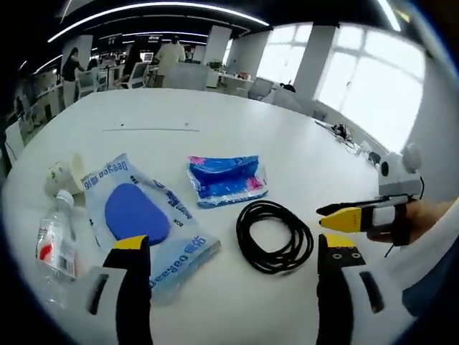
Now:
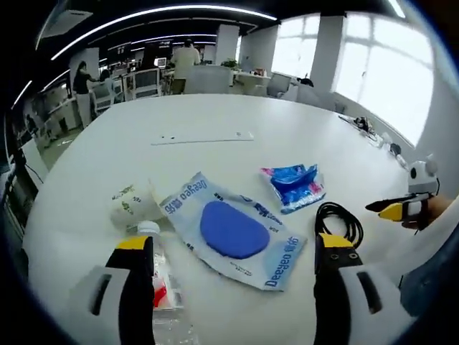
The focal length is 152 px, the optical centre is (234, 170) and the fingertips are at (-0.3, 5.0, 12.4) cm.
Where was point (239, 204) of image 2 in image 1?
[151, 189]
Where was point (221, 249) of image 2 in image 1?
[115, 232]
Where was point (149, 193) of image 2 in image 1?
[68, 165]
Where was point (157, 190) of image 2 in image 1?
[85, 167]
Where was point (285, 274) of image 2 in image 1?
[170, 278]
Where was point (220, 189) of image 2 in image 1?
[138, 172]
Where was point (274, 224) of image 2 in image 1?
[181, 217]
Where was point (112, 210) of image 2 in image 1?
[45, 178]
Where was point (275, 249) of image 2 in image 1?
[173, 247]
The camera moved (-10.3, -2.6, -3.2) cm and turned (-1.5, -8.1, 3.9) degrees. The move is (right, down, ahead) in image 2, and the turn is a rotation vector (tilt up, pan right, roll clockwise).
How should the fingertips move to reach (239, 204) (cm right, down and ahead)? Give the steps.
Same point in image 1: (151, 189)
Lens distortion: too large to triangulate
Depth by eye ≈ 25.1 cm
Right of the camera = (x - centre x) × depth / focal length = (239 - 234) × 25.1 / 152 = 0.8 cm
Down from the camera = (y - centre y) × depth / focal length = (204 - 170) × 25.1 / 152 = 5.6 cm
Offset = (right, down, depth) - fingertips = (0.8, 5.6, 25.1) - (-0.3, 5.0, 12.4) = (1.1, 0.6, 12.7) cm
If I closed now, would that point be between the fingertips? no
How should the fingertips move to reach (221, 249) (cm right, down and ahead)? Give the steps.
Same point in image 1: (115, 232)
Lens distortion: too large to triangulate
Depth by eye ≈ 18.3 cm
Right of the camera ≈ -1.7 cm
Down from the camera ≈ 10.5 cm
Offset = (right, down, depth) - fingertips = (-1.7, 10.5, 18.3) - (-0.3, 5.0, 12.4) = (-1.4, 5.5, 5.9) cm
If I closed now, would that point be between the fingertips? no
